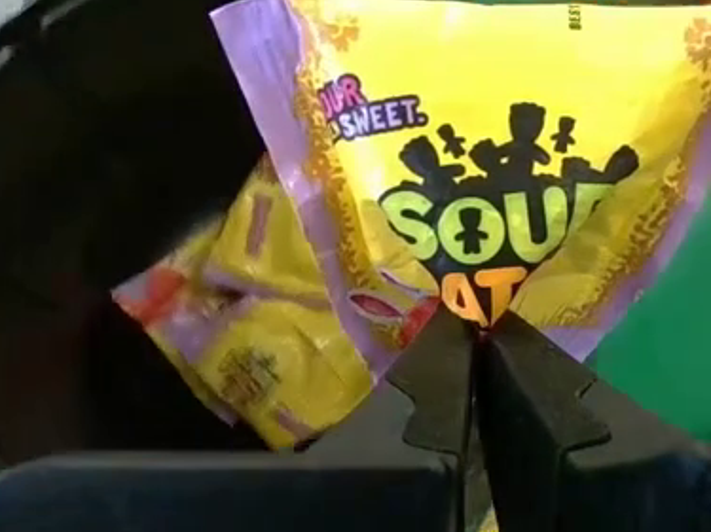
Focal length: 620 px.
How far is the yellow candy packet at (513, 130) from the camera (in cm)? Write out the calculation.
True span ≈ 4.8 cm
Endpoints: (508, 307), (517, 6)
Apparent span = √((517 - 508)² + (307 - 6)²) = 301 px
Distance from the camera = focal length · true span / apparent span = 620 · 4.8 / 301 = 9.9 cm
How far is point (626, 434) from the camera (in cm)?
6.1
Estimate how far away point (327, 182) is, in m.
0.104
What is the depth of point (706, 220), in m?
0.333
